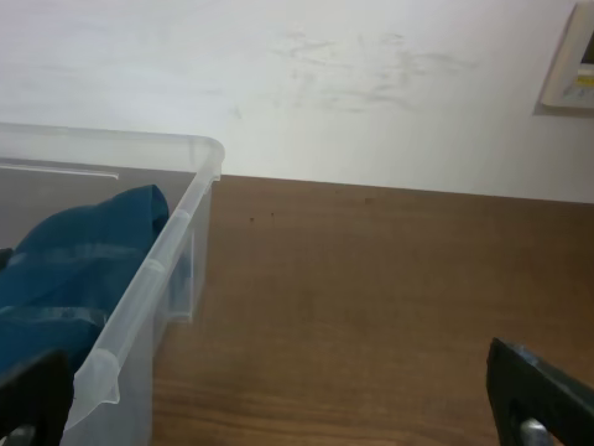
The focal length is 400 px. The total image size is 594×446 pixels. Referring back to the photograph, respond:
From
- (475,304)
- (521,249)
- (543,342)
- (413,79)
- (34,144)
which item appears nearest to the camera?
(34,144)

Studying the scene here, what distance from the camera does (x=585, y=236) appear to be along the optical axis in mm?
554

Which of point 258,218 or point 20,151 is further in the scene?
point 258,218

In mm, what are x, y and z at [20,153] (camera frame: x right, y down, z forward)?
(-252, -64, 343)

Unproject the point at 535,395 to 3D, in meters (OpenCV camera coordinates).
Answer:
(0.041, 0.030, 0.073)

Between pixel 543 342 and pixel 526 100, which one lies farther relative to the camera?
pixel 526 100

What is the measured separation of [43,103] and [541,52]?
2.283 feet

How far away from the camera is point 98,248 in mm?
282

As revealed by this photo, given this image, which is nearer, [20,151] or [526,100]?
[20,151]

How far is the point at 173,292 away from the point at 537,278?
0.386 m

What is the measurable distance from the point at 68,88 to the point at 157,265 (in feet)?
1.667

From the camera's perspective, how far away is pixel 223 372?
0.301 metres

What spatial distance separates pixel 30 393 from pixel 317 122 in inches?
21.67

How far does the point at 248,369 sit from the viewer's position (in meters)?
0.306

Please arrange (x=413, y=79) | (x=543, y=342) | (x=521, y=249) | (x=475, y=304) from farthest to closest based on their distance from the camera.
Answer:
(x=413, y=79) → (x=521, y=249) → (x=475, y=304) → (x=543, y=342)

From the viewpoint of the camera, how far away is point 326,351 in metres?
0.332

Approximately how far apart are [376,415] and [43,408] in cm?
25.5

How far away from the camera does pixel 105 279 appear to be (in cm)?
26.2

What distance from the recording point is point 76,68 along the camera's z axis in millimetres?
546

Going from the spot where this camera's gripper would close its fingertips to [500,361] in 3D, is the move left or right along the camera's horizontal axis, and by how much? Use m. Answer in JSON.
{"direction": "right", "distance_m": 0.051}

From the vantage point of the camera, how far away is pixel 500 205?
2.023 ft

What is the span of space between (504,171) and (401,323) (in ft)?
1.218

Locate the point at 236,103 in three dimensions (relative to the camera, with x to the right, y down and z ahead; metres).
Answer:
(-0.087, -0.172, 0.572)

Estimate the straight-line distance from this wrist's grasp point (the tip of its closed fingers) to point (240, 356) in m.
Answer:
0.237

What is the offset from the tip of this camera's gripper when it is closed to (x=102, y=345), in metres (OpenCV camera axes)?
(-0.063, 0.010, 0.046)

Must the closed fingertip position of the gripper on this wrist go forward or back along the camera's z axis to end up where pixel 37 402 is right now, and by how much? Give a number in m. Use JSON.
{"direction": "back", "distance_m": 0.022}

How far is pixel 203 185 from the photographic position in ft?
0.878
